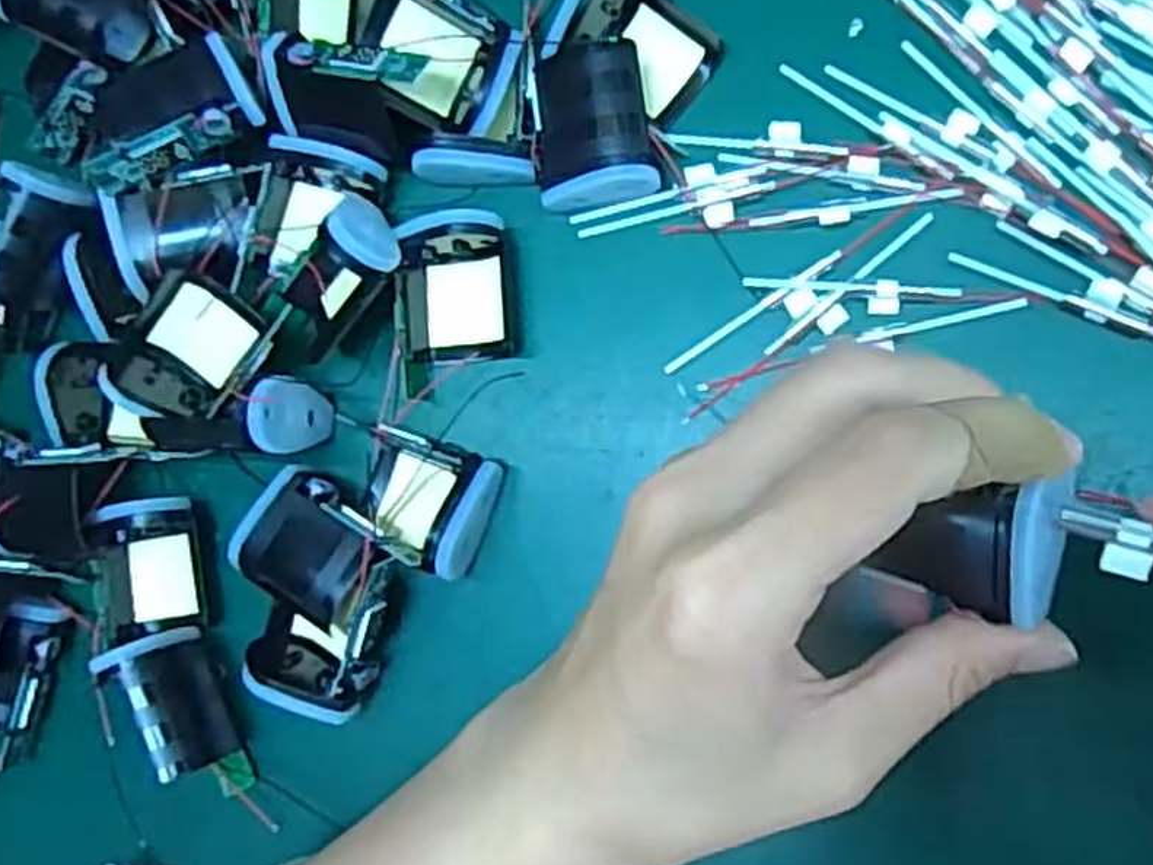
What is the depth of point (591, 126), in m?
0.290
